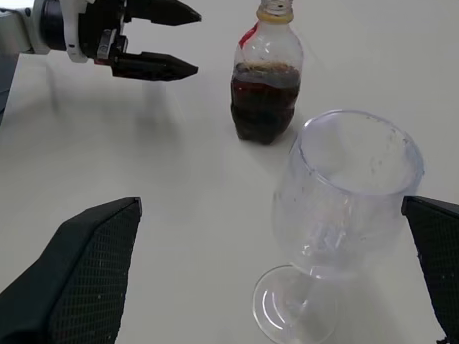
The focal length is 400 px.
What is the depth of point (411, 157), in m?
0.188
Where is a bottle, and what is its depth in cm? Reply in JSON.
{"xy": [268, 61], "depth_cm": 35.7}
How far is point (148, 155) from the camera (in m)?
0.409
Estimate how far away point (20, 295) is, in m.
0.060
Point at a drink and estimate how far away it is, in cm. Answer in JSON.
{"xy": [265, 88], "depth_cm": 37.0}
